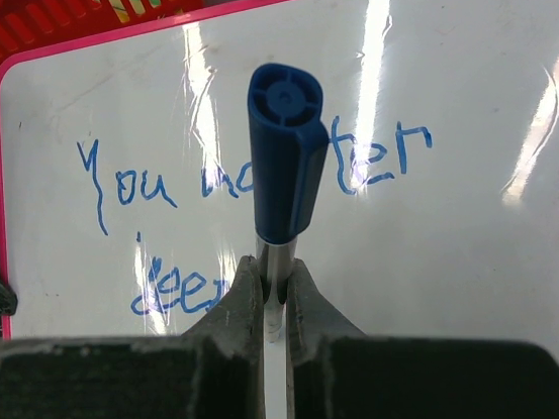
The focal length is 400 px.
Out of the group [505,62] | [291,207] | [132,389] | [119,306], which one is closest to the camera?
[132,389]

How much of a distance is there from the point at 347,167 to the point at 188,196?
0.089 m

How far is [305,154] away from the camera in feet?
0.216

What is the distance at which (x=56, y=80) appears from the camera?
24.9 cm

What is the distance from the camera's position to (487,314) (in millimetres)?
166

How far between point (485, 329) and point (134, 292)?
18.3 centimetres

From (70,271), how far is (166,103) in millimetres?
118

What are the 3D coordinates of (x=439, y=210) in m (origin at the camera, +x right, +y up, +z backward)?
(0.072, -0.001, -0.177)

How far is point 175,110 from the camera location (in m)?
0.224

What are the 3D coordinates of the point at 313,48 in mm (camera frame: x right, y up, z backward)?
(17, 80, -199)

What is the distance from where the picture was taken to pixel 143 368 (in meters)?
0.033

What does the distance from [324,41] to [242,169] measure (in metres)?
0.076

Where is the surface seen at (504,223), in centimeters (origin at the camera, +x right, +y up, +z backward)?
(9.7, -0.6, -16.8)

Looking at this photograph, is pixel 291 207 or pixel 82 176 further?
pixel 82 176

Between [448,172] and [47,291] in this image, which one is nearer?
[448,172]

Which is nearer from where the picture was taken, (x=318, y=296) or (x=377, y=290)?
(x=318, y=296)

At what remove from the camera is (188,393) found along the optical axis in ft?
0.122

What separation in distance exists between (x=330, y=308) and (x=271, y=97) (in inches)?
2.20

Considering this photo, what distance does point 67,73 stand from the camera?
9.70 inches

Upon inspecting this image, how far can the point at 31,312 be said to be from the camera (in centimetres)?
25.0

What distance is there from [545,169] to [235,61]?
6.16 inches

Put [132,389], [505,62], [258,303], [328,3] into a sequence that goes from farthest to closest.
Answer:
[328,3]
[505,62]
[258,303]
[132,389]

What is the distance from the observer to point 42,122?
251 millimetres
